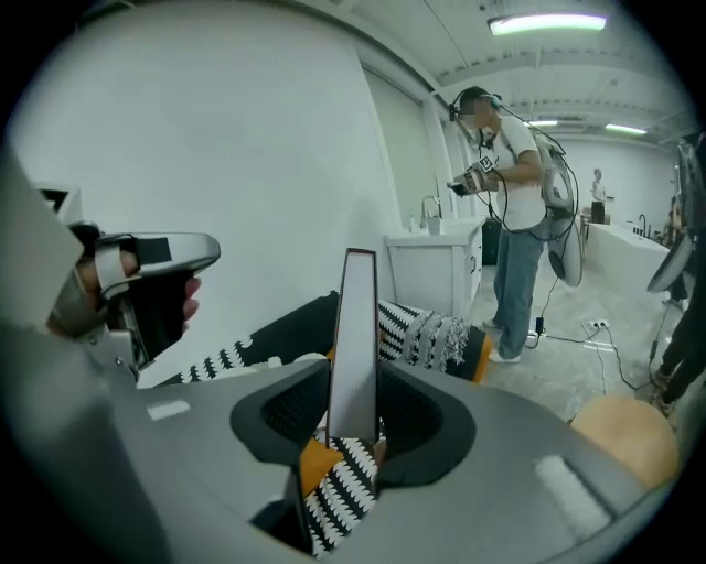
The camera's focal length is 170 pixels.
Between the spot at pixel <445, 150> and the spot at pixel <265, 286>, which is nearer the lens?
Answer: the spot at pixel <265, 286>
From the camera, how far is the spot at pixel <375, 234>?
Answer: about 990 mm
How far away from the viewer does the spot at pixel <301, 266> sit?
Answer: about 697 mm
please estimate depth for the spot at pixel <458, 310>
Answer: about 867 mm
